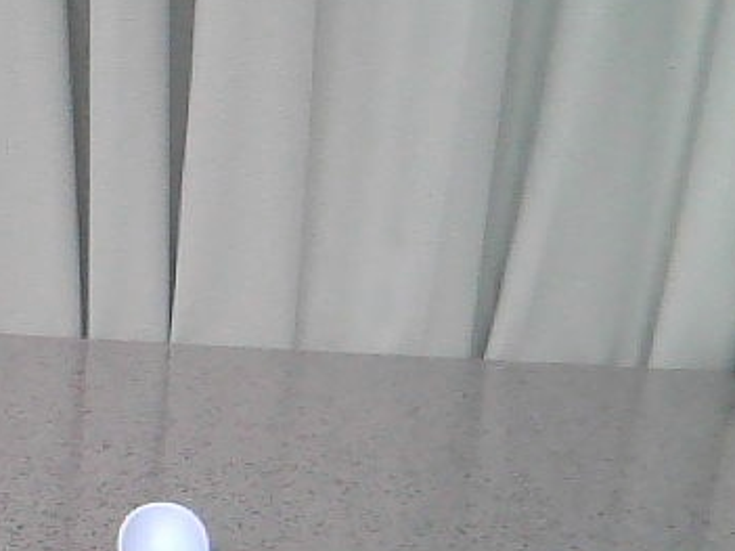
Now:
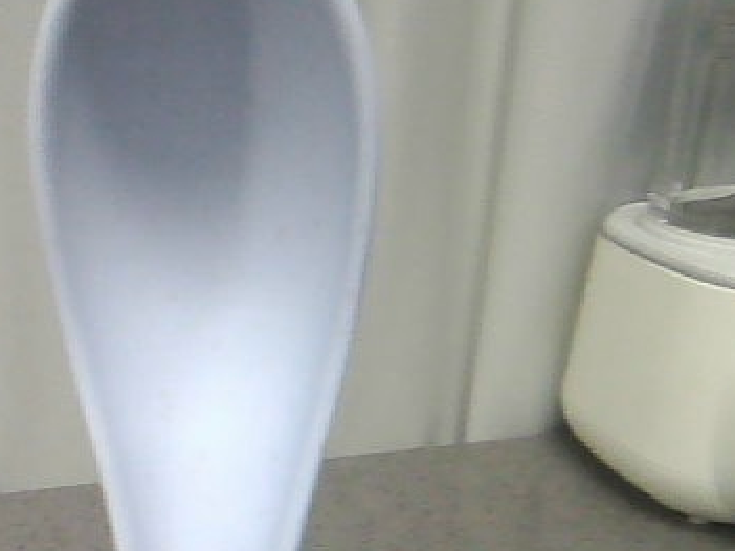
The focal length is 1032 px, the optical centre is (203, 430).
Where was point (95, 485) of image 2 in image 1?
[272, 351]
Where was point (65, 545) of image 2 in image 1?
[244, 381]
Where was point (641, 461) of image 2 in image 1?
out of view
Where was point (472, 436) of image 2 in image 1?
[655, 364]
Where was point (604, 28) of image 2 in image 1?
out of view
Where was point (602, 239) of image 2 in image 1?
out of view
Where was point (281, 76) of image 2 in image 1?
out of view
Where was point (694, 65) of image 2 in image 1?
out of view
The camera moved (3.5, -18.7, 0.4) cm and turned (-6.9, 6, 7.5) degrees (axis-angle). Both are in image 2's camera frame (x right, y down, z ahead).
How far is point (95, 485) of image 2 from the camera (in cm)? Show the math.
Match in image 1: (272, 351)
Lens distortion: small
Without the rotation = (272, 351) rotated by (6.9, -6, -7.5) degrees = (145, 223)
Disparity in y = 223 − 485 = -262 px
Pixels from centre = 223 − 430 = -207 px
Depth = (focal length × move down − pixels from centre × move ahead) ÷ disparity = (1032 × (-18.7) − (-207) × 0.4) ÷ (-262) = (-19298.4 − (-82.8)) ÷ (-262) = -19215.6 ÷ (-262) = 73.3 cm
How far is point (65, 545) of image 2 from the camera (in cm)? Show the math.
Match in image 1: (244, 381)
Lens distortion: small
Without the rotation = (244, 381) rotated by (6.9, -6, -7.5) degrees = (121, 257)
Disparity in y = 257 − 545 = -288 px
Pixels from centre = 257 − 430 = -173 px
Depth = (focal length × move down − pixels from centre × move ahead) ÷ disparity = (1032 × (-18.7) − (-173) × 0.4) ÷ (-288) = (-19298.4 − (-69.2)) ÷ (-288) = -19229.2 ÷ (-288) = 66.8 cm
